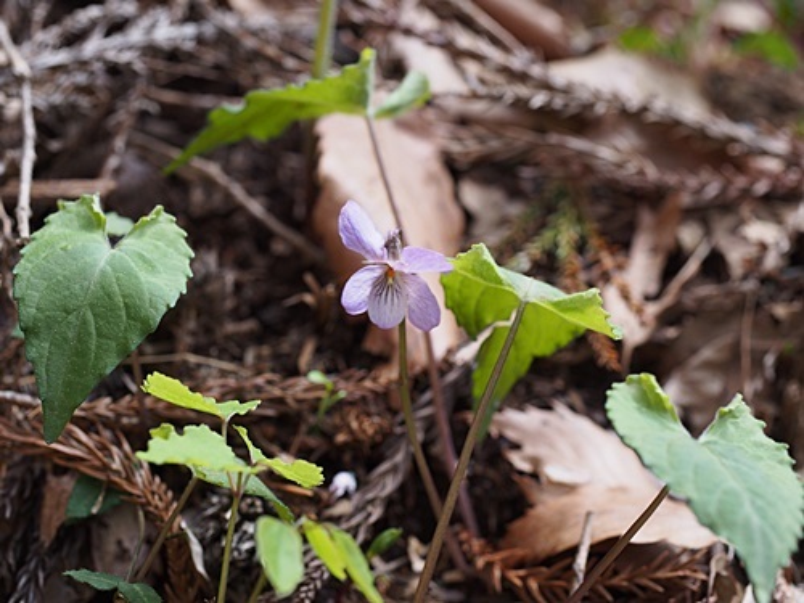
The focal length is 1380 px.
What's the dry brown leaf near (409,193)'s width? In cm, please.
3.0 centimetres
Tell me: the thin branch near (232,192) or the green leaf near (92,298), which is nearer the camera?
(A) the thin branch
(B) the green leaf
B
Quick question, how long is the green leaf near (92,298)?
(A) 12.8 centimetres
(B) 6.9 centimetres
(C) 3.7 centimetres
C
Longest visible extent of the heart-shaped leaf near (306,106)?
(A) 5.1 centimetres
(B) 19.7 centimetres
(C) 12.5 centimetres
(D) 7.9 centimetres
A
